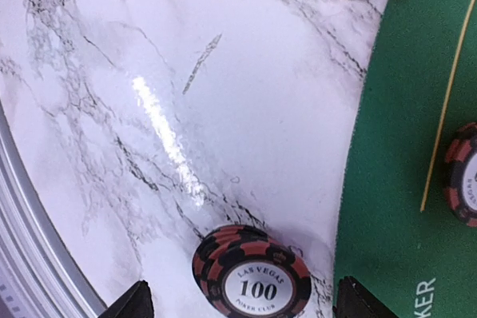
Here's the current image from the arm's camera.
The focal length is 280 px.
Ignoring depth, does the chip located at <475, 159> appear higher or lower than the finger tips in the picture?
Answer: higher
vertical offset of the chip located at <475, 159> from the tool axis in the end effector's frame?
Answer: 2.0 inches up
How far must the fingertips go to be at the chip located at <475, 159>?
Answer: 4.1 inches
